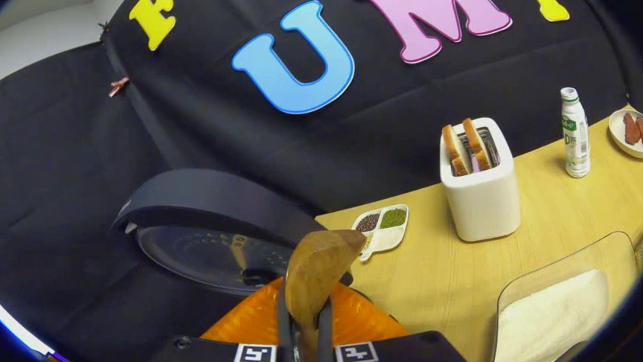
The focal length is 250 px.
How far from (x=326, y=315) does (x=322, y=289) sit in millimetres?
14

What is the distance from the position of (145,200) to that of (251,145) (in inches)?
24.86

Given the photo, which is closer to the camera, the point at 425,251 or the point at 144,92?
the point at 425,251

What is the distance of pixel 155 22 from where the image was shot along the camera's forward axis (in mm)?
582

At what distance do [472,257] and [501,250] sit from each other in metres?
0.058

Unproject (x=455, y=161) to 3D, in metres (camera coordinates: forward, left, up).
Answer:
(0.359, -0.222, 0.033)

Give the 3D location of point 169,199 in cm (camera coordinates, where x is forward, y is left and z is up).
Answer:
(12.9, 9.2, -1.4)

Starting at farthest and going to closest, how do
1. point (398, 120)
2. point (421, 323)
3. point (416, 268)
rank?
point (398, 120), point (416, 268), point (421, 323)

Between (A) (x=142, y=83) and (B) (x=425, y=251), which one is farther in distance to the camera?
(A) (x=142, y=83)

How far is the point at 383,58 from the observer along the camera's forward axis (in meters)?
0.528

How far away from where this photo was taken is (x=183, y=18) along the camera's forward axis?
0.565m

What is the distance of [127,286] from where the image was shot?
59.7 centimetres

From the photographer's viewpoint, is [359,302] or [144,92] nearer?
[359,302]

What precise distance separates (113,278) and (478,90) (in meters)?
1.313

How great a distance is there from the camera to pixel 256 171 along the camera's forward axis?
0.806m

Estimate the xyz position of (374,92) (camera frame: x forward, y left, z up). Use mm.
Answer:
(586, -141, 256)

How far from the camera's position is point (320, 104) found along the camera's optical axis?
0.643 m

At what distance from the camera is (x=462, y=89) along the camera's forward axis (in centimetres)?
51.0

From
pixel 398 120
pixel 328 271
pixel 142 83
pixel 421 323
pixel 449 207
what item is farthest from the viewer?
pixel 142 83

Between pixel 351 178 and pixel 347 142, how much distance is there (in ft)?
0.421

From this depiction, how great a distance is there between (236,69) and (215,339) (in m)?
0.760

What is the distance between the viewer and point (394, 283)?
1.380 ft

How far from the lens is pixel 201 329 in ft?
2.439
